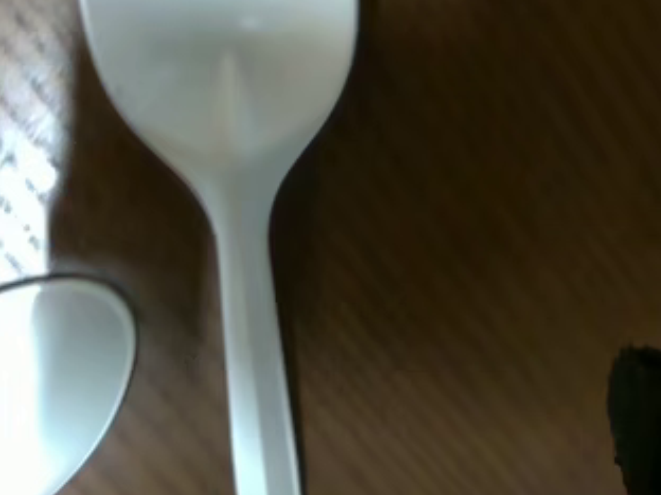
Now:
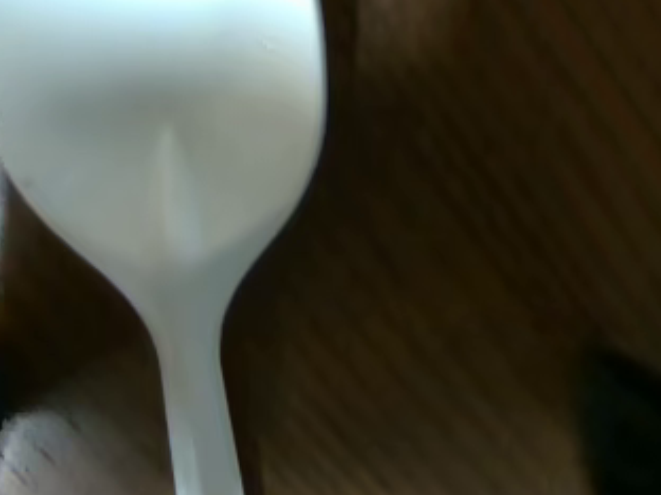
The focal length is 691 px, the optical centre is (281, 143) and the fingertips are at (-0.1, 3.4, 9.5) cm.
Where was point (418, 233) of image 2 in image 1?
[429, 145]
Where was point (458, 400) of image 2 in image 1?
[464, 292]
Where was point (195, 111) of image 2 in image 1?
[253, 32]
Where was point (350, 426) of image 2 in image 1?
[373, 314]
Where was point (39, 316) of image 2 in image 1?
[114, 217]
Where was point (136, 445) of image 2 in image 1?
[192, 331]
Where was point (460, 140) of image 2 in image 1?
[462, 66]
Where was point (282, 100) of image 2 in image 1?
[323, 24]
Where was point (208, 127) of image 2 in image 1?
[264, 47]
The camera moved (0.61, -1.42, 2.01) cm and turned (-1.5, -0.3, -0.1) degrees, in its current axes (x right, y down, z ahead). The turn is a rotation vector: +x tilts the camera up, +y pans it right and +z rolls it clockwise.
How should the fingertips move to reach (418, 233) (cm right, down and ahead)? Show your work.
In image 1: (429, 145)
Lens distortion: small
With the camera's turn undone = (429, 145) rotated by (1.5, 0.3, 0.1) degrees = (433, 127)
Parallax in y = 127 - 233 = -106 px
Pixels from centre = 127 - 143 = -16 px
Depth = (focal length * move down - pixels from centre * move ahead) / parallax = (691 * (-1.42) - (-16) * 2.01) / (-106) = (-981.22 - (-32.16)) / (-106) = -949.06 / (-106) = 9.0 cm
Right of the camera = (x - centre x) * depth / focal length = (418 - 281) * 9.0 / 691 = 1.8 cm
Down from the camera = (y - centre y) * depth / focal length = (233 - 143) * 9.0 / 691 = 1.2 cm
From the fingertips = (right, down, depth) - fingertips = (1.8, 1.2, 9.0) - (-0.1, 3.4, 9.5) = (1.9, -2.2, -0.5) cm
Between the fingers? no
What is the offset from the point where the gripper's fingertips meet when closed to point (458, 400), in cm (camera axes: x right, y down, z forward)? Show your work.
In image 1: (464, 292)
Lens distortion: small
With the camera's turn undone = (464, 292) rotated by (1.5, 0.3, 0.1) degrees = (467, 274)
Parallax in y = 274 - 400 = -126 px
Pixels from centre = 274 - 143 = 131 px
Depth = (focal length * move down - pixels from centre * move ahead) / parallax = (691 * (-1.42) - 131 * 2.01) / (-126) = (-981.22 - 263.31) / (-126) = -1244.53 / (-126) = 9.9 cm
Right of the camera = (x - centre x) * depth / focal length = (458 - 281) * 9.9 / 691 = 2.5 cm
Down from the camera = (y - centre y) * depth / focal length = (400 - 143) * 9.9 / 691 = 3.7 cm
From the fingertips = (right, down, depth) - fingertips = (2.5, 3.7, 9.9) - (-0.1, 3.4, 9.5) = (2.6, 0.3, 0.4) cm
Between the fingers? maybe
